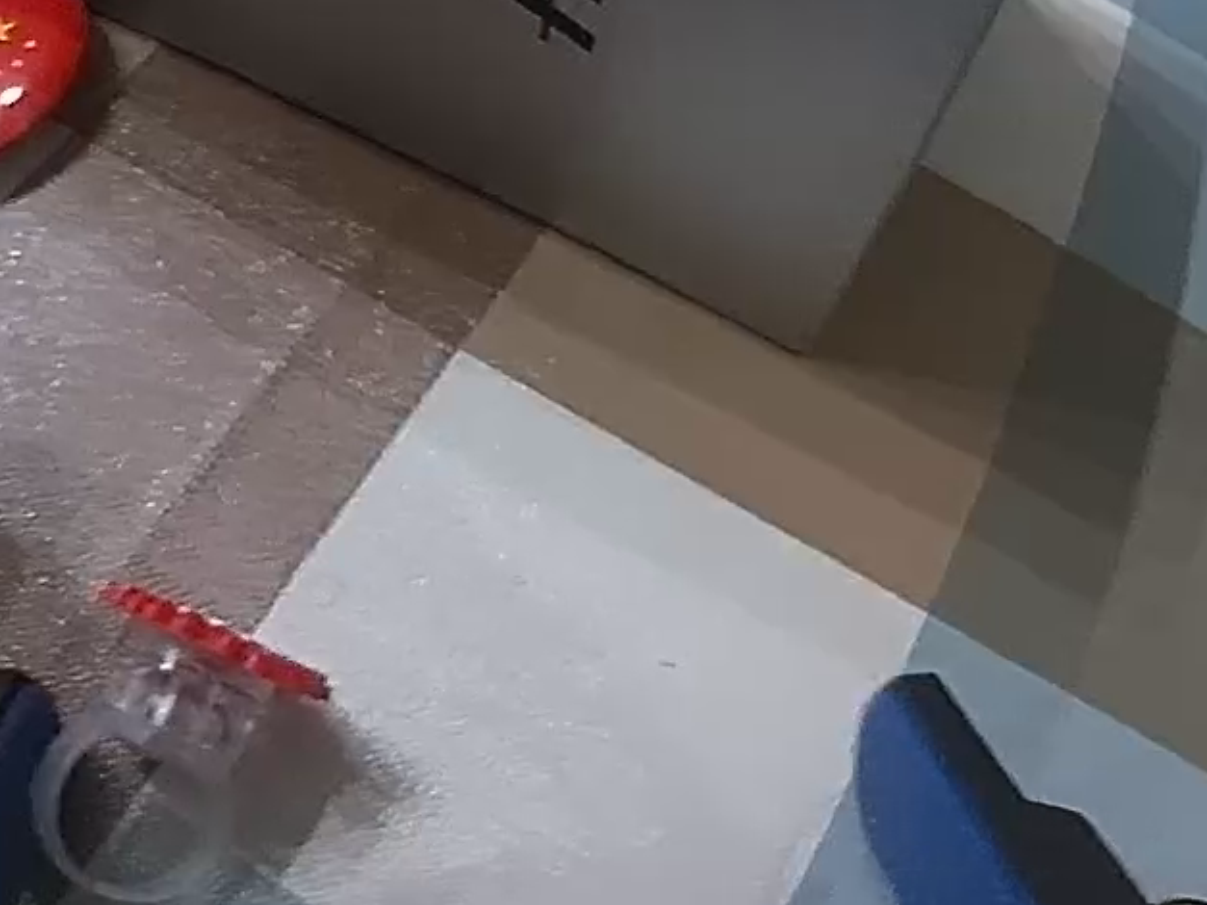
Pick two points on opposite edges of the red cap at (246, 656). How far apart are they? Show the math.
True span ≈ 2.5 cm
Edge pixels: (103, 585), (325, 696)
Span in pixels = √((325 - 103)² + (696 - 585)²) = 248 px
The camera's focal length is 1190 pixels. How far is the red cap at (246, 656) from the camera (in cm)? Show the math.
Depth = focal length · true span / span in pixels = 1190 · 2.5 / 248 = 12.0 cm
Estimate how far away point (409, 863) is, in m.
0.12
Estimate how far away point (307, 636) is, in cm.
12.7
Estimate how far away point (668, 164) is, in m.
0.13
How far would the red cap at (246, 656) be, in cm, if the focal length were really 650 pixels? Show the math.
Depth = focal length · true span / span in pixels = 650 · 2.5 / 248 = 6.6 cm
